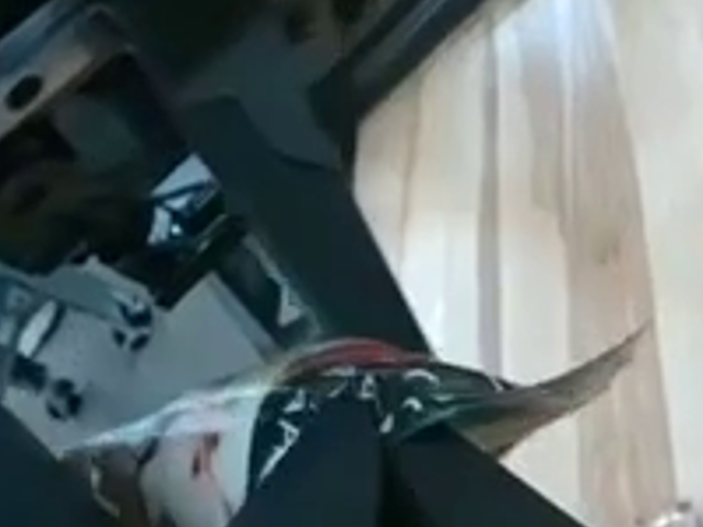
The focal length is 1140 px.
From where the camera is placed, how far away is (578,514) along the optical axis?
0.444 meters

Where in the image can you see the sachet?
[297,409]

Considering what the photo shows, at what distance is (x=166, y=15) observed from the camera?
5.36 inches

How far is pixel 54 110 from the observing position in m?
0.167

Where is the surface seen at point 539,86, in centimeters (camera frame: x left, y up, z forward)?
(-9.6, 9.2, 60.0)

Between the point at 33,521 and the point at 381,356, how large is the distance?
4.5cm

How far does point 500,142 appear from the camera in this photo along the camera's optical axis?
2.011 feet

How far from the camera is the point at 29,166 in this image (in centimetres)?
17.2

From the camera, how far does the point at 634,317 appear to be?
0.463 metres

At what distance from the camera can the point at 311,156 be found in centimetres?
13.8

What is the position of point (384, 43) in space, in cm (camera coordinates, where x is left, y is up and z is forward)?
(-2.1, 14.7, 76.5)

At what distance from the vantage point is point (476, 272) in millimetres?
579

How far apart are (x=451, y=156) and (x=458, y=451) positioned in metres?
0.566
